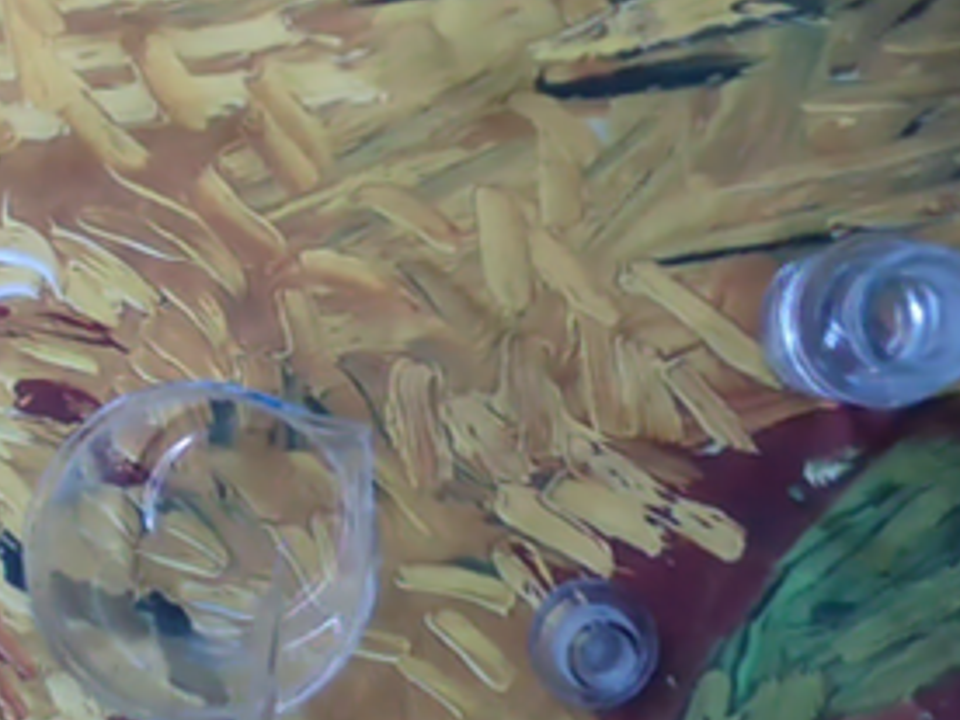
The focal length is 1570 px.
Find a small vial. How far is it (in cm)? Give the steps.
Location: (600, 645)
Edges: (546, 598), (639, 691)
Apparent size = sqrt((639 - 546)^2 + (691 - 598)^2) = 132 px
Physical size ≈ 3.9 cm
Distance from the camera = focal length * physical size / apparent size = 1570 * 3.9 / 132 = 46.4 cm
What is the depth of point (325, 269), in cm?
47.9
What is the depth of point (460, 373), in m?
0.48
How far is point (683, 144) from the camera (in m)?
0.47
